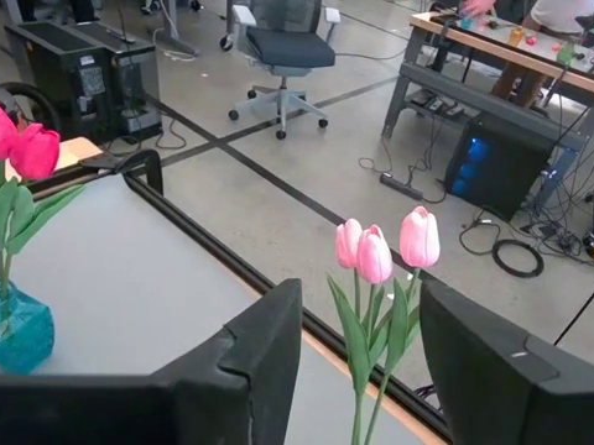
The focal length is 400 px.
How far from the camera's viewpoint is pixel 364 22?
4.945 m

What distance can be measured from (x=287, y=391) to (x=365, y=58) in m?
4.453

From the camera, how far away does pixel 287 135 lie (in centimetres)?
274.8

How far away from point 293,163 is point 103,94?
1.112 m

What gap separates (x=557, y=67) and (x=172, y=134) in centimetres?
225.0

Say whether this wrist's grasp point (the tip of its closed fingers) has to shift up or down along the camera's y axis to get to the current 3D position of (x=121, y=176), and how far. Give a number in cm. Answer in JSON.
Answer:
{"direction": "up", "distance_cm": 11.0}

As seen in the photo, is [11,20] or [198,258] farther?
[11,20]

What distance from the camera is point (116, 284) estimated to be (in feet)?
2.063

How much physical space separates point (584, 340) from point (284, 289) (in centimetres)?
223.0

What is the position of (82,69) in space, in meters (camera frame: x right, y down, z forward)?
(-1.082, -0.773, 2.101)

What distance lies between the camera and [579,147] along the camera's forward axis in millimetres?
2159

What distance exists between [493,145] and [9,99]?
7.919 ft

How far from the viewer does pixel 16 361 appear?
0.484m

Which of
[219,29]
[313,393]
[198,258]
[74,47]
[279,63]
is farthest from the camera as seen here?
[219,29]

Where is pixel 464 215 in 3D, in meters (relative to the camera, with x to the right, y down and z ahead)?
(1.026, -0.042, 2.377)

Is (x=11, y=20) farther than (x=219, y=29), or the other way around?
(x=219, y=29)

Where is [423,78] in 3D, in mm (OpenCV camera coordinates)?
(830, -942, 2561)

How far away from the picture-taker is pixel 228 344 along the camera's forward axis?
68mm

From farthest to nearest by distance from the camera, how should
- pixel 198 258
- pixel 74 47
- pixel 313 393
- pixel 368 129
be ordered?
1. pixel 368 129
2. pixel 74 47
3. pixel 198 258
4. pixel 313 393

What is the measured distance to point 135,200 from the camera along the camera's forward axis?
772 mm

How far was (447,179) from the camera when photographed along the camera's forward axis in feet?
8.317

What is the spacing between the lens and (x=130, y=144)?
242.6cm

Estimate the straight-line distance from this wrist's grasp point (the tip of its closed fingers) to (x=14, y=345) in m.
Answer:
0.503

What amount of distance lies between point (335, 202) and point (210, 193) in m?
0.684

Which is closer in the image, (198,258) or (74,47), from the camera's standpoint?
(198,258)

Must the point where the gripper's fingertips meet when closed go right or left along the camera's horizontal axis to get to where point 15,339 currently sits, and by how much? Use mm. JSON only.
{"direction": "left", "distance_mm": 329}

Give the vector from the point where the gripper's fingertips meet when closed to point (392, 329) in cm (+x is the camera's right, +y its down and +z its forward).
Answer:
(6.7, 7.5, 24.0)
